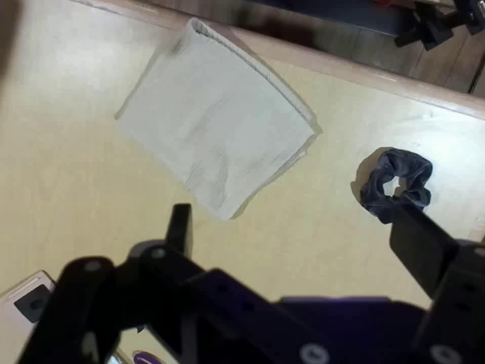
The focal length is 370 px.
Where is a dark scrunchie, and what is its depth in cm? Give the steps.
Position in the image: (401, 163)
Edge pixels: (380, 220), (419, 155)
Apparent size = sqrt((419 - 380)**2 + (220 - 155)**2) = 76 px
True size ~ 9.8 cm
Depth = focal length * true size / apparent size = 370 * 9.8 / 76 = 47.7 cm
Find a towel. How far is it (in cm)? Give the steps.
Position in the image: (212, 112)
Edge pixels: (152, 57), (275, 175)
Apparent size = sqrt((275 - 152)**2 + (175 - 57)**2) = 170 px
True size ~ 23.1 cm
Depth = focal length * true size / apparent size = 370 * 23.1 / 170 = 50.3 cm
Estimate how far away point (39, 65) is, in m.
0.54
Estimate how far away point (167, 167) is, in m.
0.54
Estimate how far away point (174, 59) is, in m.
0.49
